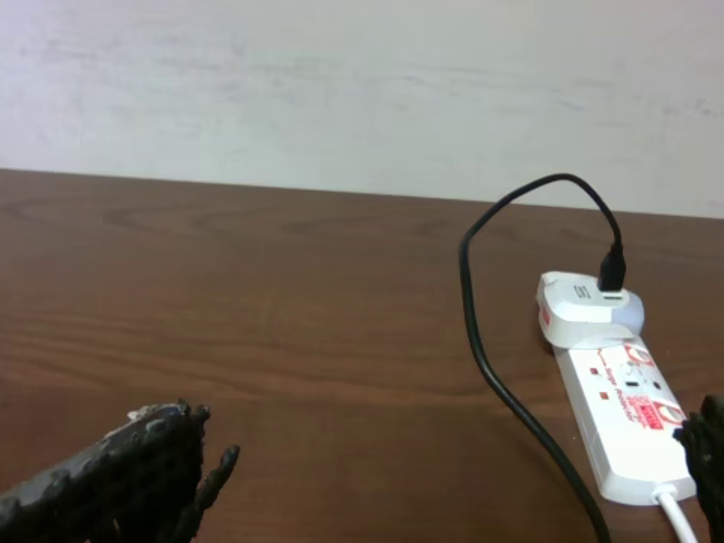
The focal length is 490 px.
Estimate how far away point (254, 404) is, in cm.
31.0
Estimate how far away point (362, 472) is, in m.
0.27
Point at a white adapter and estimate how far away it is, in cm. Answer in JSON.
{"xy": [629, 415], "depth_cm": 29.2}
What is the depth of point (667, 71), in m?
0.54
